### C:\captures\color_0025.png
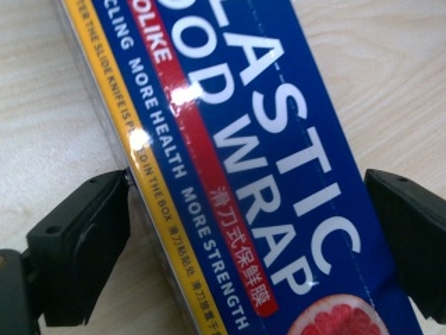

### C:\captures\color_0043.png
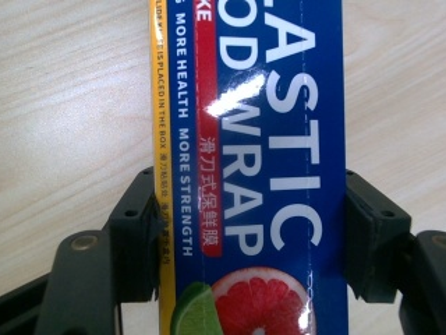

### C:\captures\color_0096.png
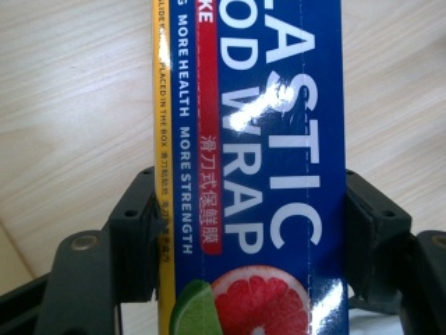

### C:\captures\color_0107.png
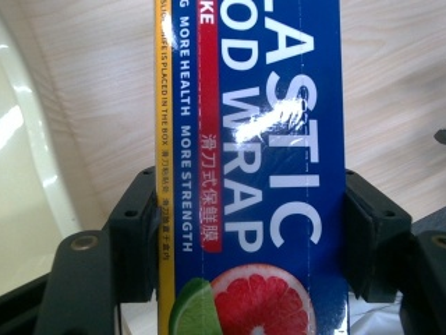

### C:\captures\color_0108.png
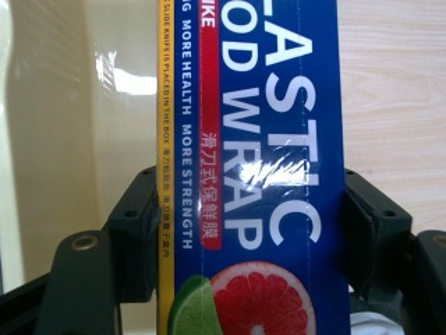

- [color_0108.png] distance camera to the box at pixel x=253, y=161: 8.5 cm
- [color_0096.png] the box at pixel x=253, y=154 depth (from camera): 8.5 cm
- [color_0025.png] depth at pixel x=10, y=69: 10.3 cm
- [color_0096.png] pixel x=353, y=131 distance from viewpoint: 27.5 cm
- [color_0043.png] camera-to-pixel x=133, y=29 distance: 14.5 cm
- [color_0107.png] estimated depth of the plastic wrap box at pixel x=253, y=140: 8.4 cm
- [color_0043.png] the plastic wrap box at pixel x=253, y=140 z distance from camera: 8.3 cm
